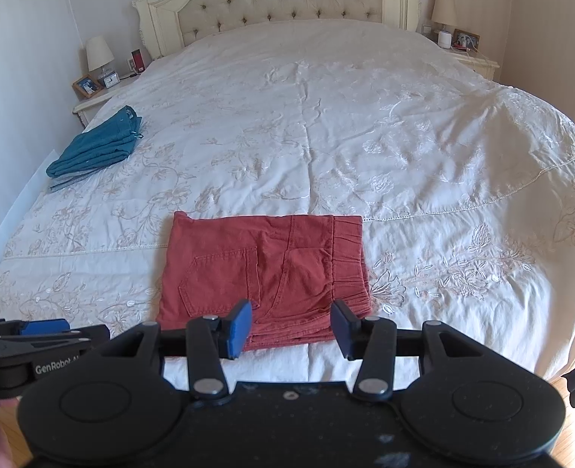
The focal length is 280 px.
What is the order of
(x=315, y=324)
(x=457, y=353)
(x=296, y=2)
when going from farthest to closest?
(x=296, y=2) > (x=315, y=324) > (x=457, y=353)

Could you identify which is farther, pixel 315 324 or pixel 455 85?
pixel 455 85

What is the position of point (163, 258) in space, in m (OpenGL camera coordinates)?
(-0.213, -0.042, -0.450)

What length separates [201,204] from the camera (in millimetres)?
515

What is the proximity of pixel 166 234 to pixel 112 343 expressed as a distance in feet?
1.462

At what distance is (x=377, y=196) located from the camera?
49.4cm

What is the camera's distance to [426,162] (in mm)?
546

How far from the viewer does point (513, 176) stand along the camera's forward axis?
1.435ft

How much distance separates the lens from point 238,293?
38.1cm

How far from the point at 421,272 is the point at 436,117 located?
0.503 m

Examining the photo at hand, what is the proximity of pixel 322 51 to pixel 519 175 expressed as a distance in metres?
1.076

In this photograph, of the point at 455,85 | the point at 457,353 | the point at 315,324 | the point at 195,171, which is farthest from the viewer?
the point at 455,85

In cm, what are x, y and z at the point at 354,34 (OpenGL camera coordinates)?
(35.5, 108.6, -121.7)

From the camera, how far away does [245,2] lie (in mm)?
1336

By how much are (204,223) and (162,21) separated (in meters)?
1.833

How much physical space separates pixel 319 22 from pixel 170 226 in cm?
157.2

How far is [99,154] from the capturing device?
25.13 inches

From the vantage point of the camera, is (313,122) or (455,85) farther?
(455,85)

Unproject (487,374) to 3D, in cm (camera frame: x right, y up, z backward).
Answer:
(4.9, -3.5, -5.0)

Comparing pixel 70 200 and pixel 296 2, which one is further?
pixel 296 2

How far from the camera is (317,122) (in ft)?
2.181

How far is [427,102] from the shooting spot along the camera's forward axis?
70.4cm

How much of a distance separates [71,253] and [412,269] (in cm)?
65.5
